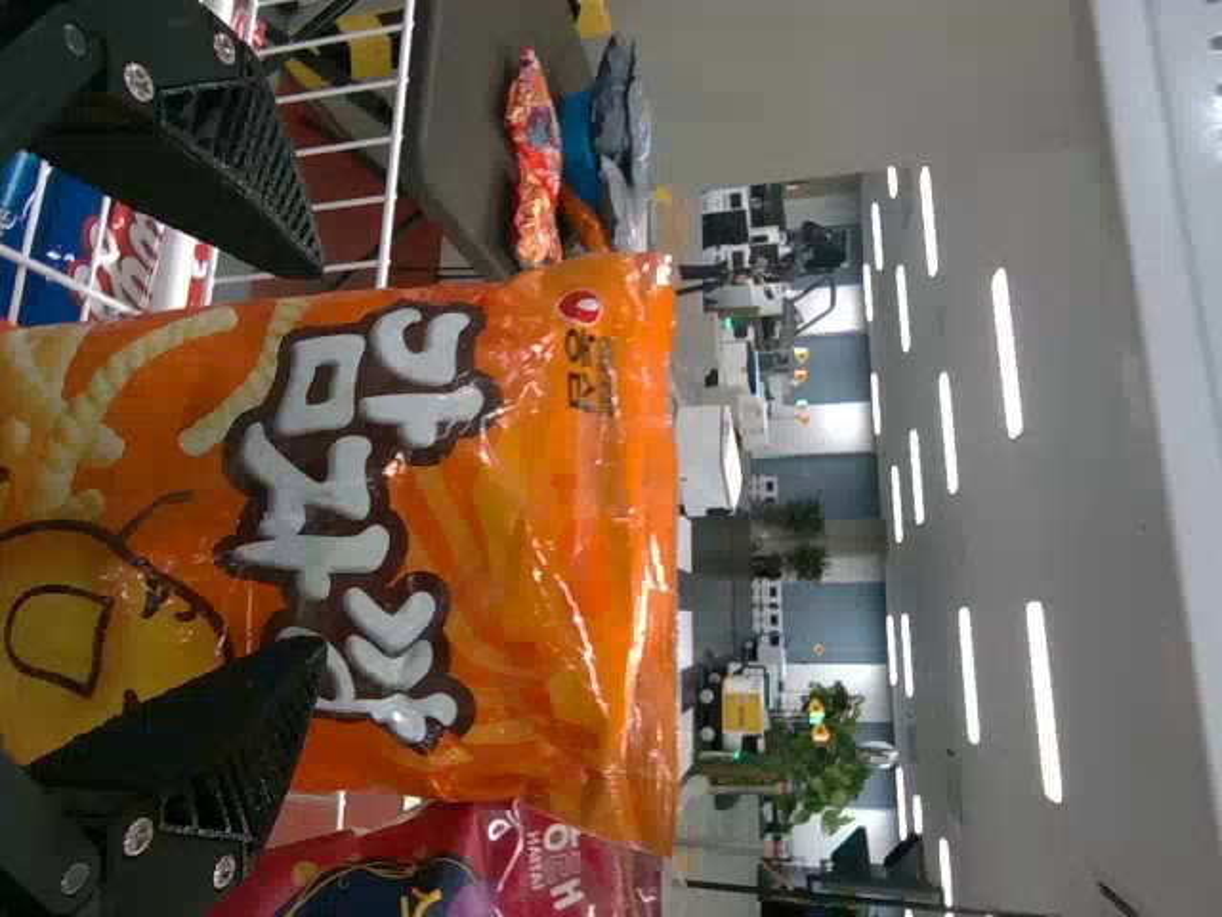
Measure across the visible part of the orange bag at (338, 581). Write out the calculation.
Actual size ≈ 13.5 cm
Opposite edges: (338, 295), (338, 788)
Size in pixels = 788 - 295 = 493 px
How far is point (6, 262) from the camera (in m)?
0.258
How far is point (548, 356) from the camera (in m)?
0.203
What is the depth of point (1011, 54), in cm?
166.7
